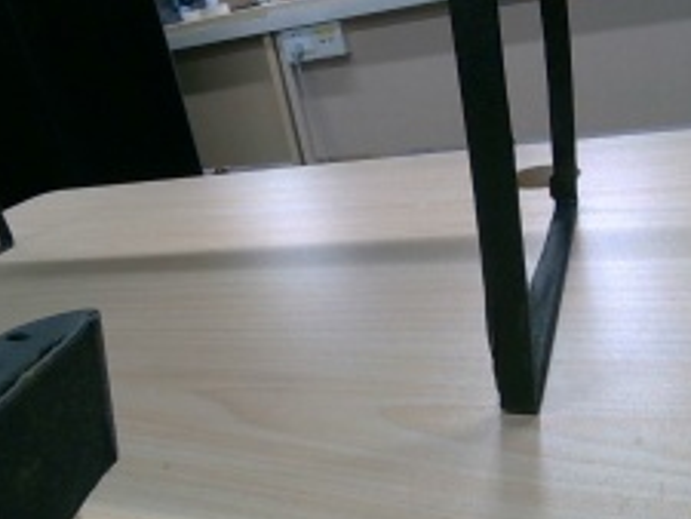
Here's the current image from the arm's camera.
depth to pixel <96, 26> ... 1.489m
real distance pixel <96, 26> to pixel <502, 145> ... 1.507m
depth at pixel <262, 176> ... 0.605m
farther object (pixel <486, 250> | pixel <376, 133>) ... Pixel <376, 133>
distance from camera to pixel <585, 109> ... 1.553m
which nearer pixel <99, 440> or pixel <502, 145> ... Pixel <99, 440>
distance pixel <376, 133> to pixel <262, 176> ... 1.233m
